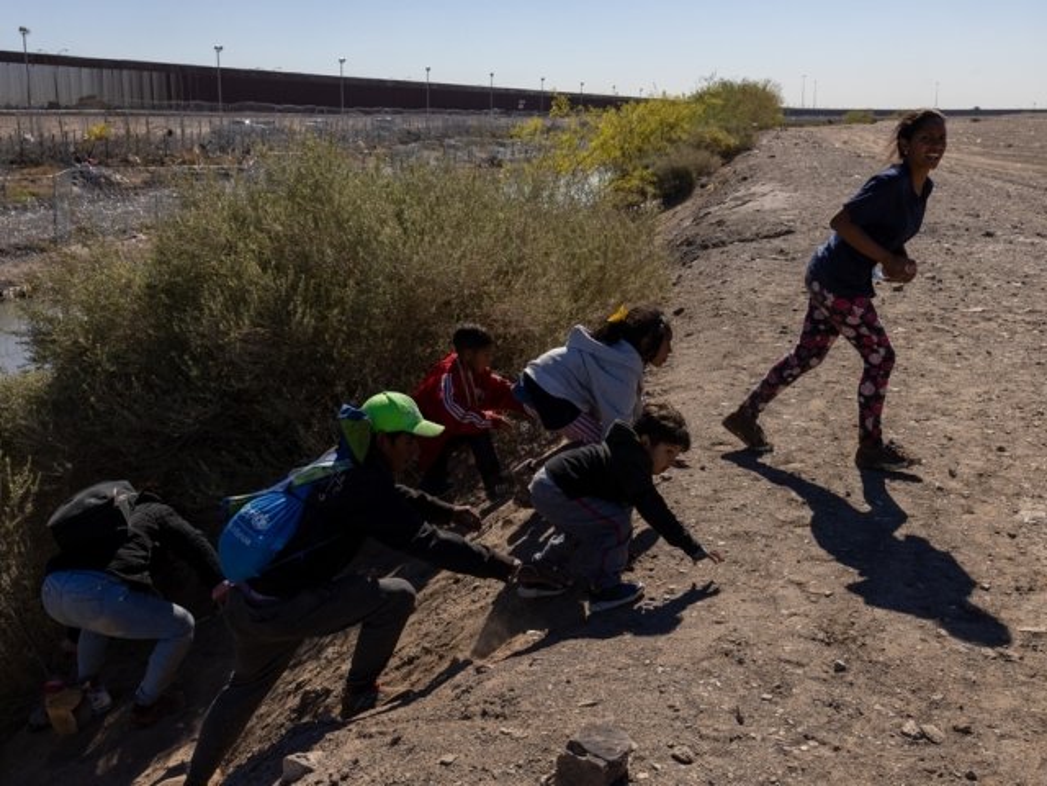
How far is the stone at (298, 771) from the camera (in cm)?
395.9
